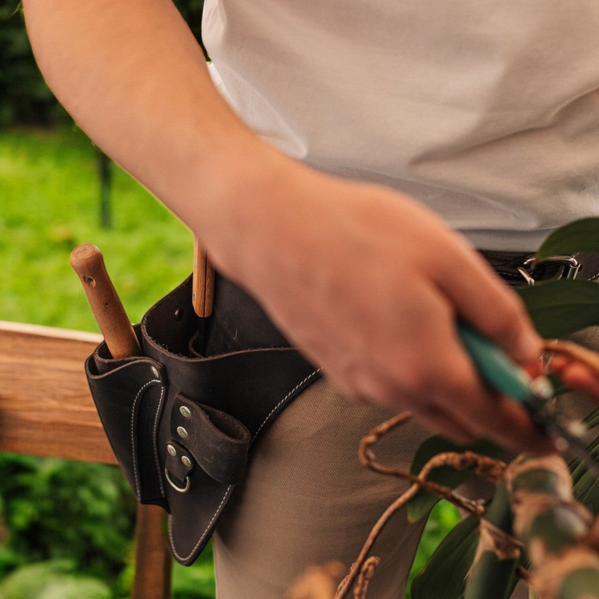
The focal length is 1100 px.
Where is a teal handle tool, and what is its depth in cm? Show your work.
Position in the image: (495, 365)
Endpoints: (457, 324), (529, 399)
Size in the image = √((529 - 457)² + (399 - 324)²) = 104 px
Actual size ≈ 5.7 cm
Depth = focal length · actual size / size in the image = 1100 · 5.7 / 104 = 60.3 cm
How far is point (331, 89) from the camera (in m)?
0.906
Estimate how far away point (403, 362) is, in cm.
59.4
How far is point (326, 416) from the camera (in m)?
0.973
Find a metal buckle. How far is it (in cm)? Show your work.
Position in the image: (560, 259)
Endpoints: (517, 270), (579, 265)
Size in the image = √((579 - 517)² + (270 - 265)²) = 62 px
Actual size ≈ 5.4 cm
Depth = focal length · actual size / size in the image = 1100 · 5.4 / 62 = 95.8 cm
